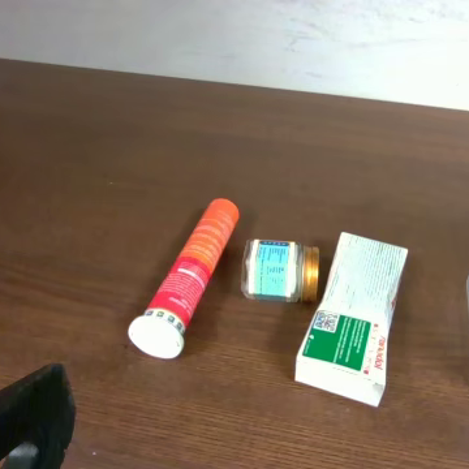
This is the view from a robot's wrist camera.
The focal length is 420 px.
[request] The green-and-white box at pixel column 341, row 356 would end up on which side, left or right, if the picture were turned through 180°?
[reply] Left.
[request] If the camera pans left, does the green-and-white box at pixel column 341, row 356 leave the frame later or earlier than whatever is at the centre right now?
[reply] Earlier.
